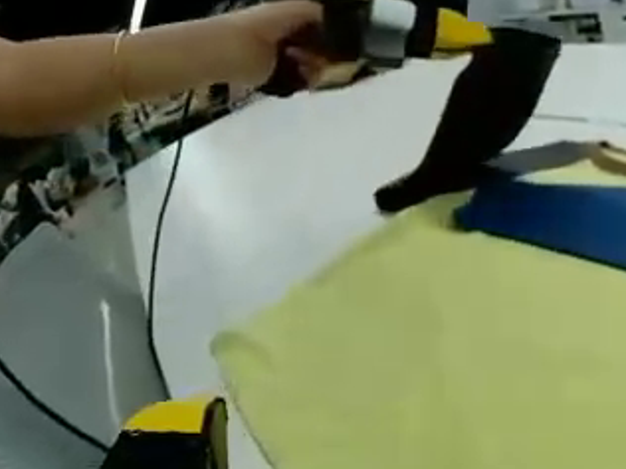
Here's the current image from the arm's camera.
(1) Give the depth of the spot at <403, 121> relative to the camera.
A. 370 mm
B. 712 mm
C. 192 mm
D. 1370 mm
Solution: B
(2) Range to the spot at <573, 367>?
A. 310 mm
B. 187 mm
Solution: B
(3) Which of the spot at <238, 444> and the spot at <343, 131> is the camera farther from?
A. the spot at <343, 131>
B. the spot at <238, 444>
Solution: A
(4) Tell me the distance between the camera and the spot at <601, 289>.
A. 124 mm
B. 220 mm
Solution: B
